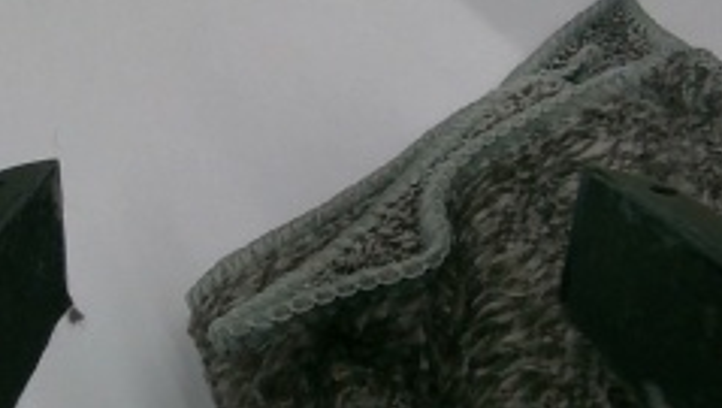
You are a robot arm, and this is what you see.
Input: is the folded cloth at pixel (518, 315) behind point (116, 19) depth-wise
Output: No.
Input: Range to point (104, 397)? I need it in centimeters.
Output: 14.5 centimetres.
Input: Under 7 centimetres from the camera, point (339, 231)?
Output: No.
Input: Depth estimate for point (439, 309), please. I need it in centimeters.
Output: 11.9 centimetres.
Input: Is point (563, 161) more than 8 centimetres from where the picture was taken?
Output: Yes.
